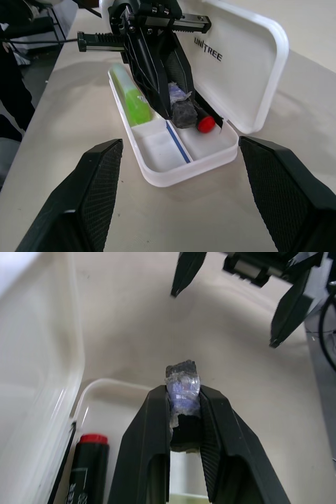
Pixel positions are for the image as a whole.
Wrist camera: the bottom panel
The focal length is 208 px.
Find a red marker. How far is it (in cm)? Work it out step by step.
Location: (88, 467)
Edges: (71, 467), (106, 471)
Size in pixels = sqrt((106 - 71)^2 + (471 - 467)^2) = 35 px
Physical size: about 1.9 cm
Depth = focal length * physical size / size in pixels = 208 * 1.9 / 35 = 11.3 cm
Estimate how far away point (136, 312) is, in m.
0.187
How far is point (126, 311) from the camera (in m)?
0.184
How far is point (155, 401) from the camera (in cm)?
7.7
